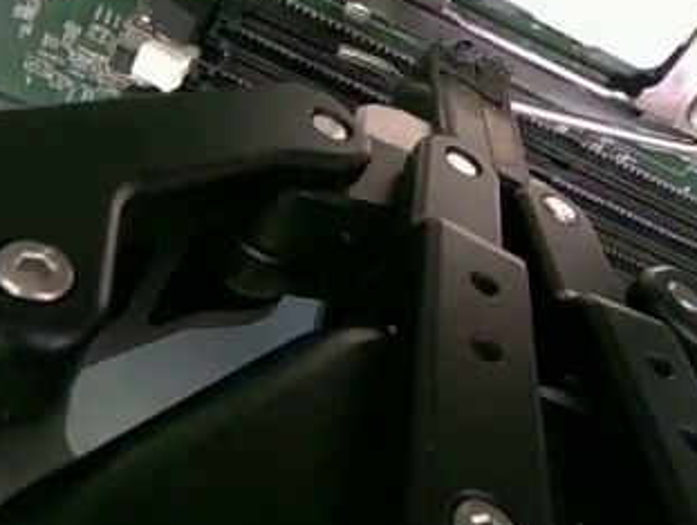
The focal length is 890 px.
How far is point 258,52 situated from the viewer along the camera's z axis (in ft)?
0.531

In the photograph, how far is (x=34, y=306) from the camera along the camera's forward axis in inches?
2.81

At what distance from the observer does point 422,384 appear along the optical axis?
0.077 meters

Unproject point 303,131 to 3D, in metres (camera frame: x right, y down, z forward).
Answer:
(-0.005, -0.016, 0.108)

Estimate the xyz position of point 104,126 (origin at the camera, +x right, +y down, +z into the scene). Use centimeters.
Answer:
(-2.5, -1.4, 9.2)

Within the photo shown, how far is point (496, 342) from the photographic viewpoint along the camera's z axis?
3.36 inches

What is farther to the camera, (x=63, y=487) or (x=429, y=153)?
(x=429, y=153)

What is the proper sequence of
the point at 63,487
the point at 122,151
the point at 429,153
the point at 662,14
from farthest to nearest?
the point at 662,14, the point at 429,153, the point at 122,151, the point at 63,487

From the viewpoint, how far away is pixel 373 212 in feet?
0.364

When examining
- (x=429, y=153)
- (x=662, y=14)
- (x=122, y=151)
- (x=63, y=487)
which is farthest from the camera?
(x=662, y=14)

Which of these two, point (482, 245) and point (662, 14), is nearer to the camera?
point (482, 245)

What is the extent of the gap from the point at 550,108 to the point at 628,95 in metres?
0.015

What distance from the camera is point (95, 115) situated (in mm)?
93

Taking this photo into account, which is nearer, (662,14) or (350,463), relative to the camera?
(350,463)

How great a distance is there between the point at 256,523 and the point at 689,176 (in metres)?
0.137

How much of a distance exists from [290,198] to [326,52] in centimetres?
6.4

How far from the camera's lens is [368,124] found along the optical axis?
0.124 meters

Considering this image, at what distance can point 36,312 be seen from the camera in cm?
7.1

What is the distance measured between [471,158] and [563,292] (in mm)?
24

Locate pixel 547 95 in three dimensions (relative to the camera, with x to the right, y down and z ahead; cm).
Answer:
(3.8, -3.2, 16.6)

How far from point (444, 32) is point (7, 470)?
11.2 cm

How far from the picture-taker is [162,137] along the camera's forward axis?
0.311ft
